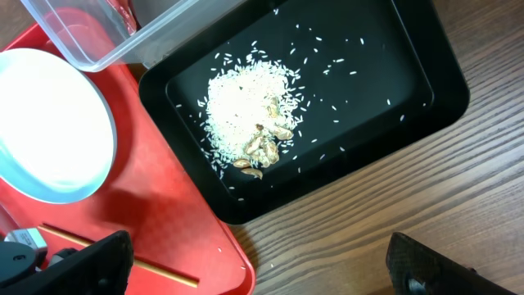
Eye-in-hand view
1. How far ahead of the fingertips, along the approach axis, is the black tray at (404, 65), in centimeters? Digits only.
20.3
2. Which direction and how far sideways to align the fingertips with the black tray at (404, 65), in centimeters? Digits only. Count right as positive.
14.4
